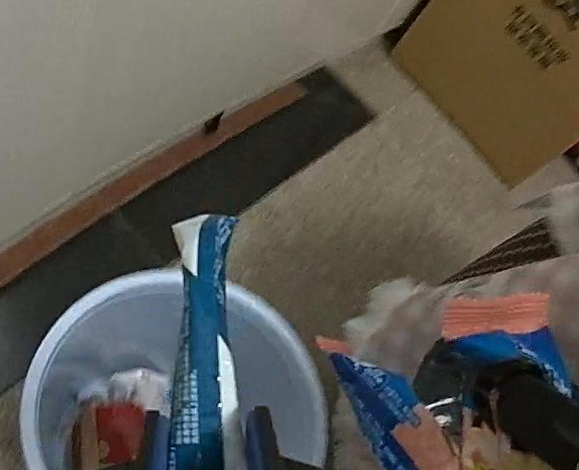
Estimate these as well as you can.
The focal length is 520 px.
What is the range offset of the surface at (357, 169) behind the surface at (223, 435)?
Approximately 85.0 cm
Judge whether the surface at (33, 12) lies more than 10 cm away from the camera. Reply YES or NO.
YES
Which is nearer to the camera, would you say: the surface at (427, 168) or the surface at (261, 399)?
The surface at (261, 399)
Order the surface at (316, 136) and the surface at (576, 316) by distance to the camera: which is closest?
The surface at (576, 316)
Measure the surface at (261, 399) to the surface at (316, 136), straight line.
Approximately 59.7 cm
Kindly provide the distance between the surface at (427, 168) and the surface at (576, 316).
Approximately 84.5 cm
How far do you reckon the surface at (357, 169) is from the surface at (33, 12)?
Approximately 71.8 cm
